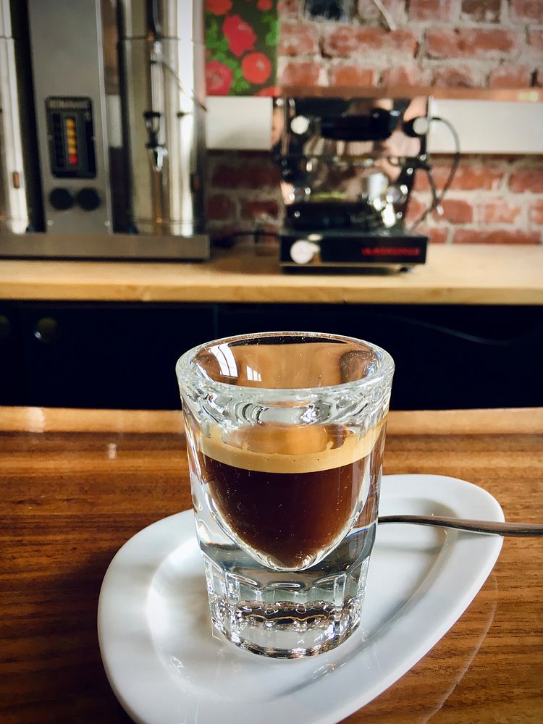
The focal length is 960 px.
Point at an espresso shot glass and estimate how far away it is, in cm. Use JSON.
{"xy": [286, 482], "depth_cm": 23.7}
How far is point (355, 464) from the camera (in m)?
0.24
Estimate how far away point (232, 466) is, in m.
0.24
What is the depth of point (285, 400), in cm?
23.2
